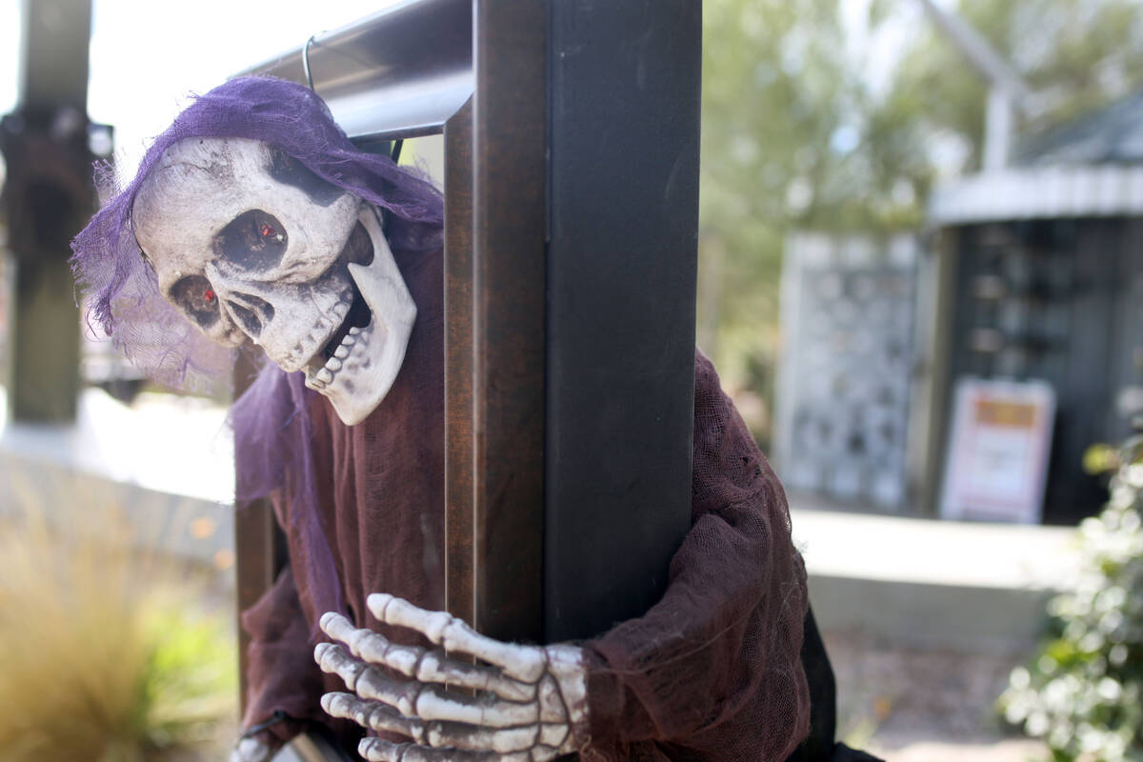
Give me the range from the camera to the spot at pixel <240, 236>. [cm] Tell me briefly.
Answer: The estimated depth of the spot at pixel <240, 236> from the camera is 76 centimetres.
how far the spot at pixel <297, 643> from the skull at <278, 267>
[cm] Tell me briefly.
Answer: The spot at pixel <297, 643> and the skull at <278, 267> sit about 35 centimetres from each other.
is the spot at pixel <151, 196> behind the spot at pixel <297, 643> depth-wise
(yes/no)
Answer: No.
